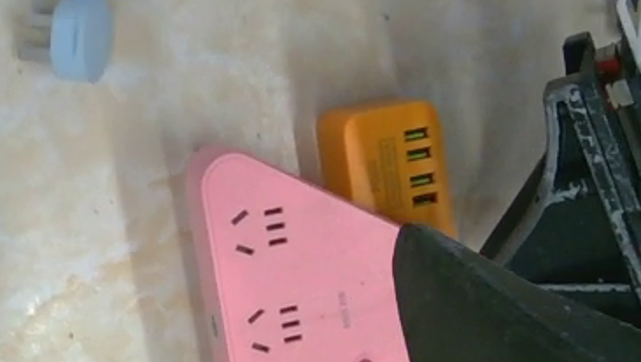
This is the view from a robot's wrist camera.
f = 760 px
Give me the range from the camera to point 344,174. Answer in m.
0.357

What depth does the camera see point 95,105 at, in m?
0.333

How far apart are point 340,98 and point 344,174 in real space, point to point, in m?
0.045

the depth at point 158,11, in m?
0.340

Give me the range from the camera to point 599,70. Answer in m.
0.298

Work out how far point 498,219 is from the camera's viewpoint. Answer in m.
0.429

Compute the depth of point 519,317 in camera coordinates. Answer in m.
0.106

